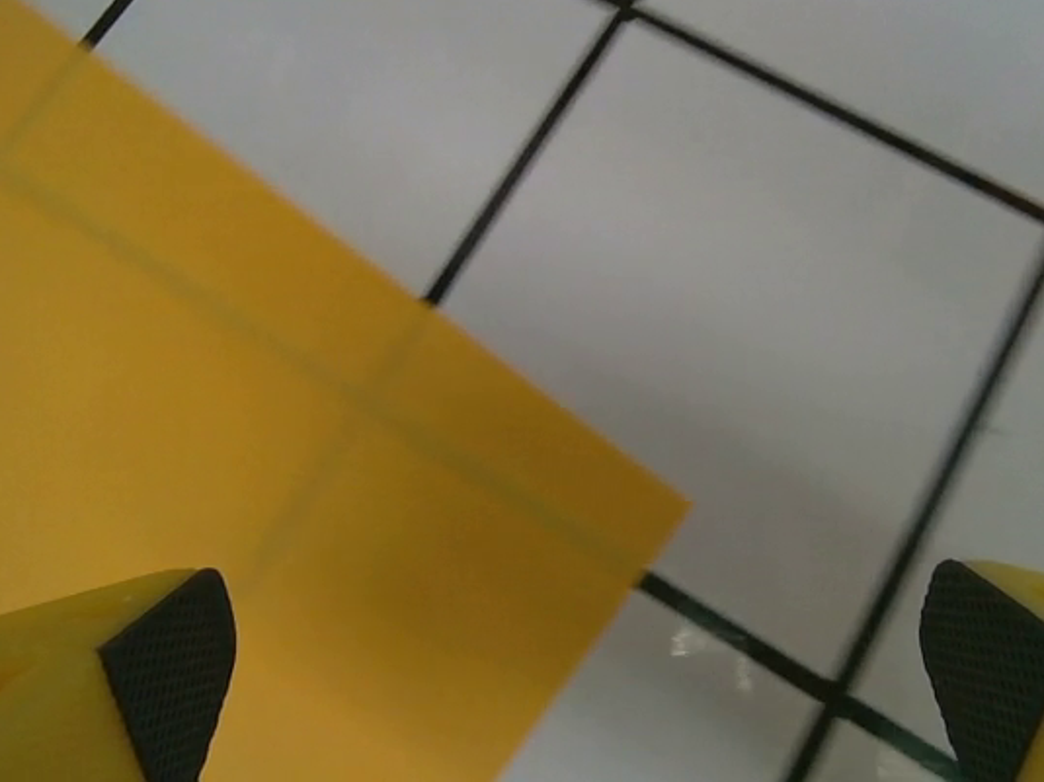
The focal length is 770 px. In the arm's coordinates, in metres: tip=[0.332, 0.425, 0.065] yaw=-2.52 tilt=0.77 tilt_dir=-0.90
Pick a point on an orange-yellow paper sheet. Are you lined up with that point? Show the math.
Orange-yellow paper sheet: pixel (184, 383)
Spot straight below the gripper: (589, 591)
Error right in the picture ≈ -0.079 m
Error up in the picture ≈ 0.039 m
Picture right, in the arm's axes = (cos(yaw), sin(yaw)) = (cos(-2.52), sin(-2.52)) = (-0.813, -0.582)
Picture up, in the arm's axes = (-sin(yaw), cos(yaw)) = (0.582, -0.813)
Move = error right · picture right + error up · picture up = -0.079 · (-0.813, -0.582) + 0.039 · (0.582, -0.813) = (0.087, 0.014) m
Goal = tip + move = (0.332, 0.425) + (0.087, 0.014) = (0.419, 0.439) m
Distance to move = √(0.087² + 0.014²) = 0.088 m
Lined up (within 0.02 m)? 0.088 ≥ 0.02, so no
